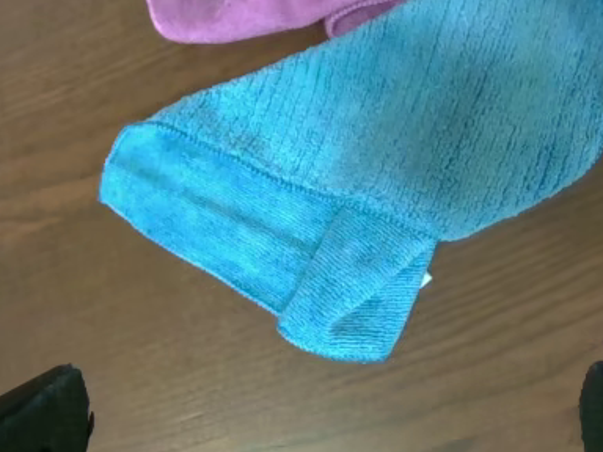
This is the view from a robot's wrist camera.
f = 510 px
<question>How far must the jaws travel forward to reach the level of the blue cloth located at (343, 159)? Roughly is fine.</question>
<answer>183 mm</answer>
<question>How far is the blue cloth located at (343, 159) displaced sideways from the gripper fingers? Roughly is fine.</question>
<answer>right: 7 mm</answer>
